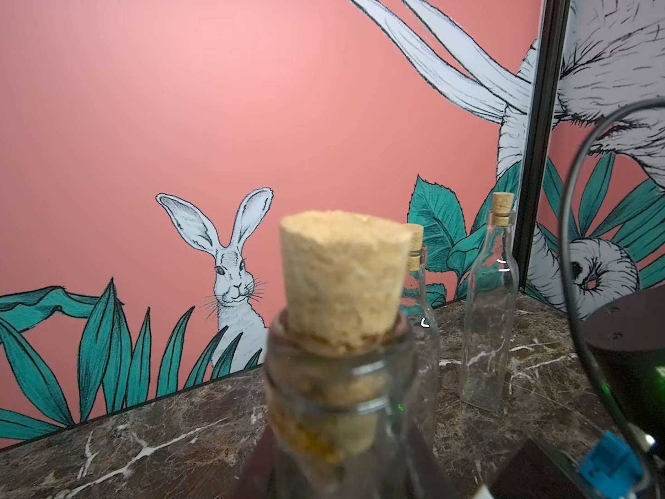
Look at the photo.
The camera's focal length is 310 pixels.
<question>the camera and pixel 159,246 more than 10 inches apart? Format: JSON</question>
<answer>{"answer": true}</answer>
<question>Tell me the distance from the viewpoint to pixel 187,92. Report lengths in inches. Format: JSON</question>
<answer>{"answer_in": 16.7}</answer>
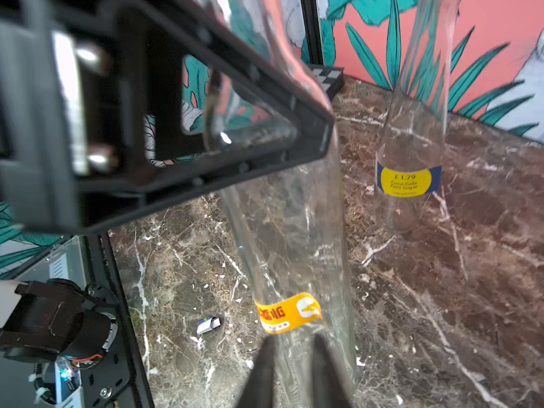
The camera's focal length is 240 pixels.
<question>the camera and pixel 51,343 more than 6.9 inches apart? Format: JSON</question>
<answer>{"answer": true}</answer>
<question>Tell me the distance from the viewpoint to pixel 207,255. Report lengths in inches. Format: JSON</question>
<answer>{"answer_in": 17.8}</answer>
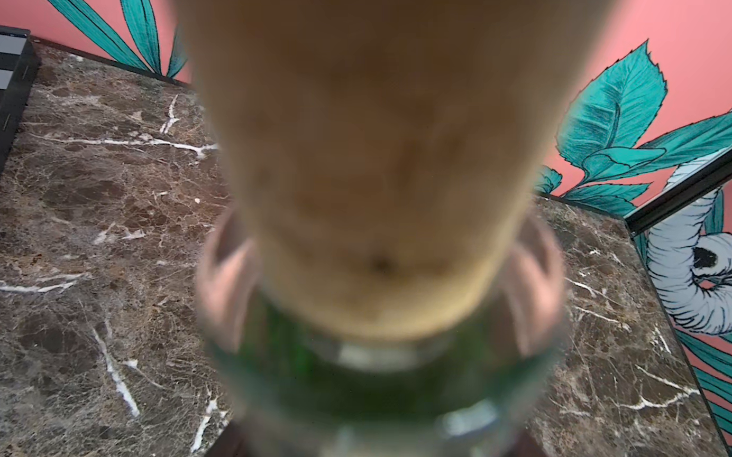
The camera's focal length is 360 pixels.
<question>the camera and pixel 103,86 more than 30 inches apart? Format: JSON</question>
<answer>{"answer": false}</answer>
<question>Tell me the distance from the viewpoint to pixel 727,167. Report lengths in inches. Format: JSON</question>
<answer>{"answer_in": 23.9}</answer>
